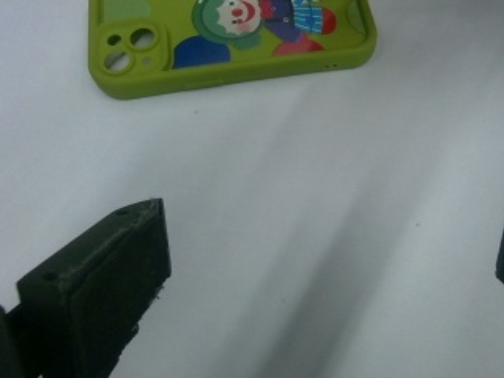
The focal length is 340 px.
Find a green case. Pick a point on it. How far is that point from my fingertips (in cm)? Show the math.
Where the fingertips would meet: pixel (331, 211), depth ≈ 11.4 cm
Green case: pixel (229, 48), depth ≈ 17.8 cm
Ahead = object depth - fingertip depth = 17.8 - 11.4 = 6.4 cm
Right of the fingertips ≈ -4.8 cm
Down from the fingertips ≈ -8.1 cm
Straight-line distance = √(ahead² + right² + down²) = √(6.4² + (-4.8)² + (-8.1)²) = 11.4 cm
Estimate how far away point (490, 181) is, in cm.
17.4
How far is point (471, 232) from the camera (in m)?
0.166
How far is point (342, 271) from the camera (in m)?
0.158
